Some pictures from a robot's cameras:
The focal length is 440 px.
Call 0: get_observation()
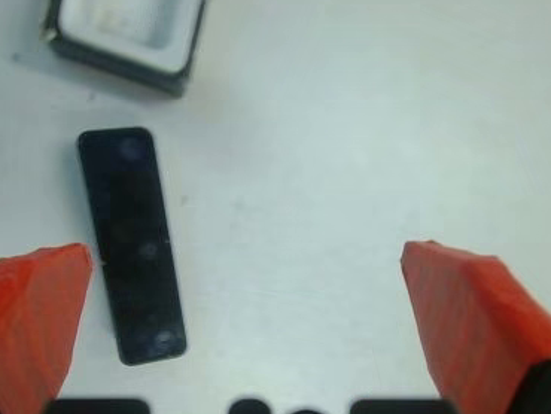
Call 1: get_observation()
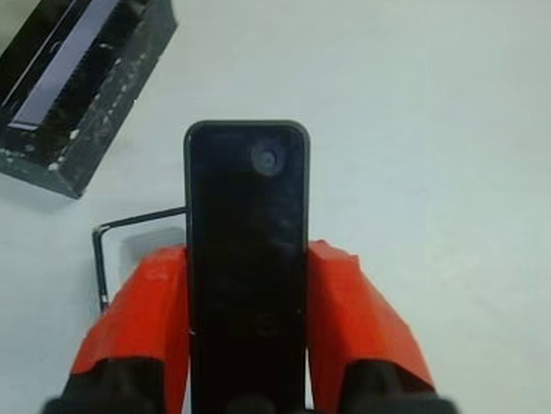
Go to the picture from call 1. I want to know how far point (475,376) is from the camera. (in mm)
Roughly 173 mm.
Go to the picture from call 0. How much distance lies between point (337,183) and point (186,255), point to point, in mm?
Roughly 75 mm.
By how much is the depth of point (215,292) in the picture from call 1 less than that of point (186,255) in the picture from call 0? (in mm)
75 mm.
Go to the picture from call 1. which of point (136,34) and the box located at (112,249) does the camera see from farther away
Point (136,34).
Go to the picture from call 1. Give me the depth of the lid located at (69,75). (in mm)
Roughly 208 mm.
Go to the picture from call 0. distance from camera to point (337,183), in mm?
Roughly 209 mm.
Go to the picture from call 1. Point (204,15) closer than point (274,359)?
No.
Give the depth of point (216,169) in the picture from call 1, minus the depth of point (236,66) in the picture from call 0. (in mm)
-80 mm.
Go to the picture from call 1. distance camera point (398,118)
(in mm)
Roughly 235 mm.
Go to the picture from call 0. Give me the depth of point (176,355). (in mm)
Roughly 173 mm.
